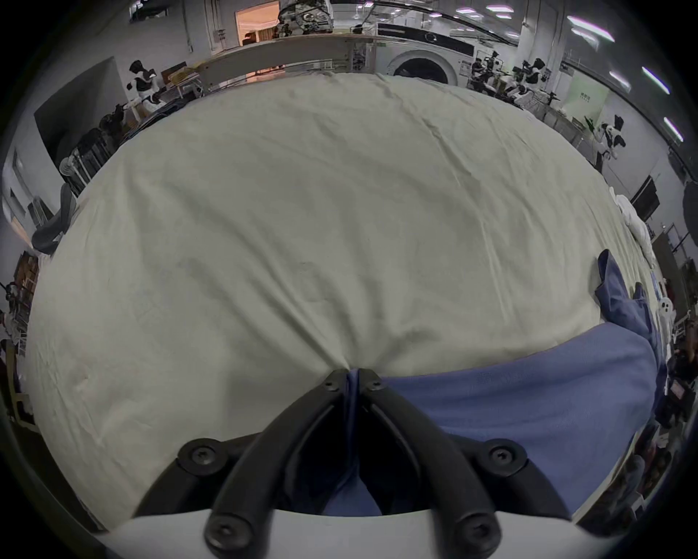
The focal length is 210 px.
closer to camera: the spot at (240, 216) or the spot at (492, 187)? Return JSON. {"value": "spot at (240, 216)"}
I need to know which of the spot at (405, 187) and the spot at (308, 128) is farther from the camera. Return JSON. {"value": "spot at (308, 128)"}
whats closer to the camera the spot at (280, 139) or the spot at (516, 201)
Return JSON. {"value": "spot at (516, 201)"}
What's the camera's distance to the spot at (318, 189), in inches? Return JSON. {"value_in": 6.6}
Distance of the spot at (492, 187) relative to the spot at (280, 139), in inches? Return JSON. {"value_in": 10.1}
